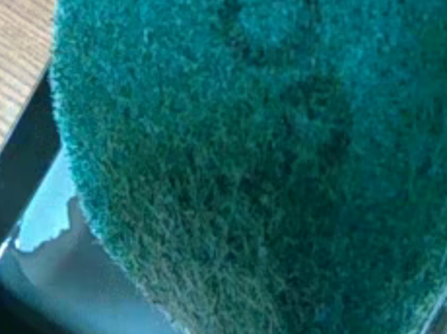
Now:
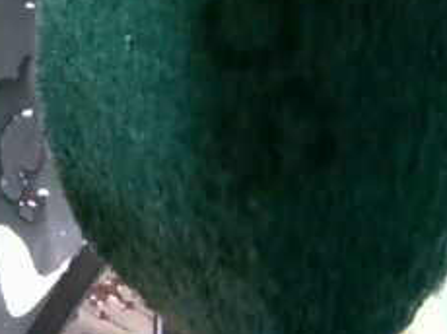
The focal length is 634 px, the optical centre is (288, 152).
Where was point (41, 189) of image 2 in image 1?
hidden
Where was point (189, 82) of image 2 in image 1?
moved
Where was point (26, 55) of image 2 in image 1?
hidden
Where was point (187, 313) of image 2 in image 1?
on the gripper
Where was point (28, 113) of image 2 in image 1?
hidden
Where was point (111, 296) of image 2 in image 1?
out of view
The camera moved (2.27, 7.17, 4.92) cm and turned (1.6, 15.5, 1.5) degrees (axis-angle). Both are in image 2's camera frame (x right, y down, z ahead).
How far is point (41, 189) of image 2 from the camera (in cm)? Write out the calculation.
In image 1: hidden, so can't triangulate
Estimated depth ≈ 24.6 cm
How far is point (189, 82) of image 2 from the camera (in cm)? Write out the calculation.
In image 1: it moved, so can't triangulate
Estimated depth ≈ 6.5 cm
